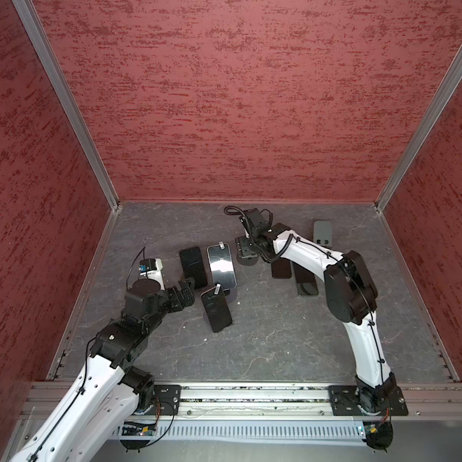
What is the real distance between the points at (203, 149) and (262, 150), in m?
0.22
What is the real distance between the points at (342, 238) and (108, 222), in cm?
99.4
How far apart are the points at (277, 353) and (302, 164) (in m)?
0.70
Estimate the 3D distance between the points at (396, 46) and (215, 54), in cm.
51.6
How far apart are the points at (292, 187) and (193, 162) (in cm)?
43.3
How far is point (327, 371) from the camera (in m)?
0.81
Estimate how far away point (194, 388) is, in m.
0.79
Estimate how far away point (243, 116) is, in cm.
94.8
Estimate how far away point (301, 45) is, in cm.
78.1
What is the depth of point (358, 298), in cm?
57.6
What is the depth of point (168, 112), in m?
0.94
